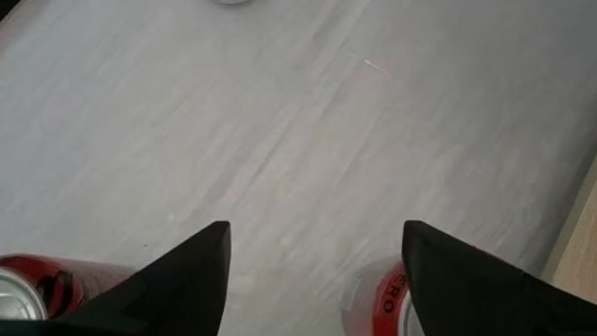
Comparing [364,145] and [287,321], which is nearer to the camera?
[287,321]

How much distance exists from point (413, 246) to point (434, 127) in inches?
8.42

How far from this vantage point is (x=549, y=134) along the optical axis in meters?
0.298

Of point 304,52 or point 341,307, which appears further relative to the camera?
point 304,52

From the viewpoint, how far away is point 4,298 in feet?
0.458

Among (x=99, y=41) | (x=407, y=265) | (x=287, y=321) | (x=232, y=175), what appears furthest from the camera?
(x=99, y=41)

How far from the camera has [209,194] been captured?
279mm

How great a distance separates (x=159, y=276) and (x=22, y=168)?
0.271 metres

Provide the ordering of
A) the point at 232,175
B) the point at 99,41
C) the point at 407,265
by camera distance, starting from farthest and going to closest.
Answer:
1. the point at 99,41
2. the point at 232,175
3. the point at 407,265

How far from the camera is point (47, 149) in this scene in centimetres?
28.4

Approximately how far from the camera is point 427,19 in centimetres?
32.2

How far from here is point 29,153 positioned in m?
0.283

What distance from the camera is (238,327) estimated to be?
10.10 inches

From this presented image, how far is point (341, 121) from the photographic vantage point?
29.6 centimetres

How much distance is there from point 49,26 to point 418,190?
1.008 feet

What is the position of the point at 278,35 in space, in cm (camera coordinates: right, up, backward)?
(-1.6, 10.2, -31.5)

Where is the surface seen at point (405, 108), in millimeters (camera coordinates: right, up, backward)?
(77, 43, -300)

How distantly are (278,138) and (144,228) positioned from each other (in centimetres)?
11.0

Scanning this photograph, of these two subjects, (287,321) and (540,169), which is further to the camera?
(540,169)

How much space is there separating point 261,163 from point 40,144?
16.1 cm

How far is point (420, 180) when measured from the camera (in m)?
0.286

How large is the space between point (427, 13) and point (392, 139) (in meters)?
0.109

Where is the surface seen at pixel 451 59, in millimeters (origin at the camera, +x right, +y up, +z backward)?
(114, 81, -313)
